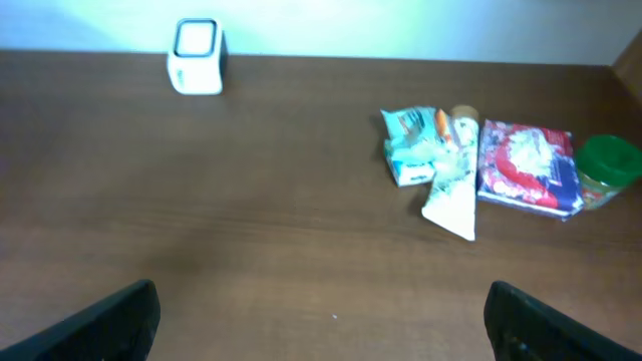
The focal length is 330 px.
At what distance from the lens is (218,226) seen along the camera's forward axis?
1.418 ft

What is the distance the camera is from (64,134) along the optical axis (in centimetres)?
53.6

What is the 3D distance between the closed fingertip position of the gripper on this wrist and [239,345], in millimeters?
299

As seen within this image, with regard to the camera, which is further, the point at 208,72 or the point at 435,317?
the point at 208,72

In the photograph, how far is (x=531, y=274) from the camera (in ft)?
1.291

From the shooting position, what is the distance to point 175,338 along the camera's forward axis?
0.348m

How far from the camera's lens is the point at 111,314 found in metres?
0.075

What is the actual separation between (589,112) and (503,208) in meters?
0.309

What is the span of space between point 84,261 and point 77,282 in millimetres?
27

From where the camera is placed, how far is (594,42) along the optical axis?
63.5 centimetres

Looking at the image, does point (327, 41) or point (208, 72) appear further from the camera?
point (327, 41)

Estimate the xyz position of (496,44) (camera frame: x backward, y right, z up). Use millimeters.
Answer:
(-649, 358, 272)

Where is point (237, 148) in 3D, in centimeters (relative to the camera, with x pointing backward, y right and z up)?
(-52.0, -12.9, 4.9)

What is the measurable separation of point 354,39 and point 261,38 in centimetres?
19.1

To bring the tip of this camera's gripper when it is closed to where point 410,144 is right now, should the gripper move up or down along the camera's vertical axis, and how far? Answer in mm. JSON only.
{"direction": "up", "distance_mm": 83}

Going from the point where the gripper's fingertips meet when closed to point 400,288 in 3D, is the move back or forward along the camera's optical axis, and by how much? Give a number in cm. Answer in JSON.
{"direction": "forward", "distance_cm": 28.8}

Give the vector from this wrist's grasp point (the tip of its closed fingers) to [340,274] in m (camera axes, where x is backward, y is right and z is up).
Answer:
(-0.298, 0.027, -0.080)

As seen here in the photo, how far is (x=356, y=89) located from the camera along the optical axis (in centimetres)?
61.7

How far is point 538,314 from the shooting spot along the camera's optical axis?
0.238 ft

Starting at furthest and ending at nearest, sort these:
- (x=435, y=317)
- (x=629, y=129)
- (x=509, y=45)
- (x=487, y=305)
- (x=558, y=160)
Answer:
(x=509, y=45) → (x=629, y=129) → (x=558, y=160) → (x=435, y=317) → (x=487, y=305)

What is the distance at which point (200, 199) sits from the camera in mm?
460

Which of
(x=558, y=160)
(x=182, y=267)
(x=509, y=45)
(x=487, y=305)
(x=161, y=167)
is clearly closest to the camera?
(x=487, y=305)

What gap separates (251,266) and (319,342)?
11.9 centimetres

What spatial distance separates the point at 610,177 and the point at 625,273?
0.118 meters

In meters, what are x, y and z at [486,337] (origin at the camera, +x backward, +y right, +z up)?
(-0.350, 0.182, -0.171)

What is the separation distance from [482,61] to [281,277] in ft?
1.991

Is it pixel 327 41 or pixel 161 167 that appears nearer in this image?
pixel 161 167
